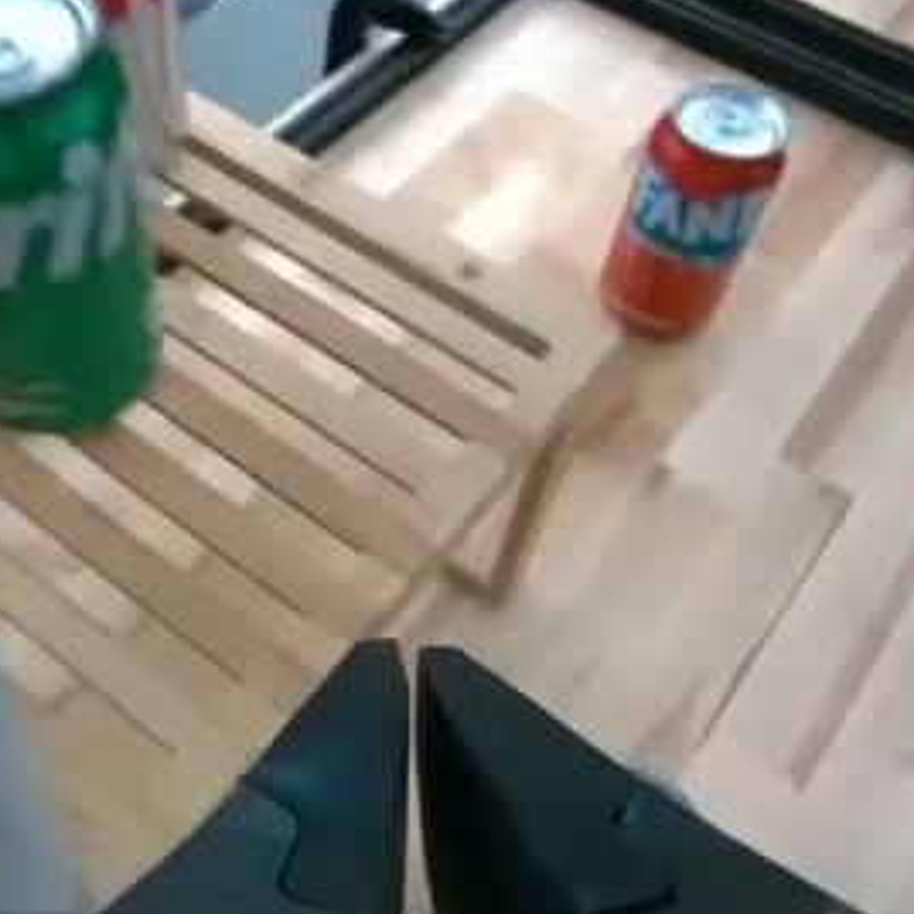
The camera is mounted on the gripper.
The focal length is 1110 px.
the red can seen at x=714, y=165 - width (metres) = 0.06
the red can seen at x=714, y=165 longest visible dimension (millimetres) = 129
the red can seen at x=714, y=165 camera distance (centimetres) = 50
